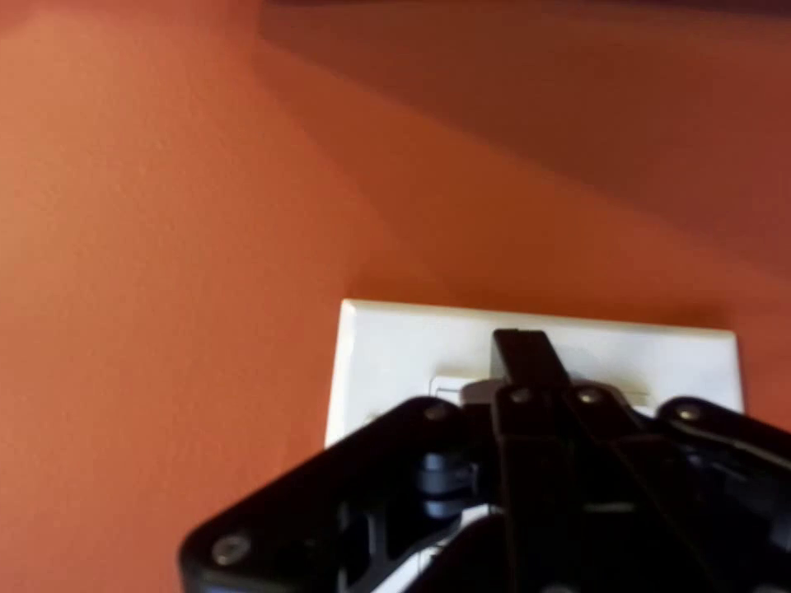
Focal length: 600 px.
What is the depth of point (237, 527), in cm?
8.9
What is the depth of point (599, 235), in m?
0.200
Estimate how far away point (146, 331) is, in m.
0.184
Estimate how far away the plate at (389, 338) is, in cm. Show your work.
Real size ~ 12.4 cm
Opposite edges: (333, 373), (735, 339)
Size in pixels = sqrt((735 - 333)**2 + (373 - 339)**2) = 403 px
Depth = focal length * real size / size in pixels = 600 * 12.4 / 403 = 18.5 cm
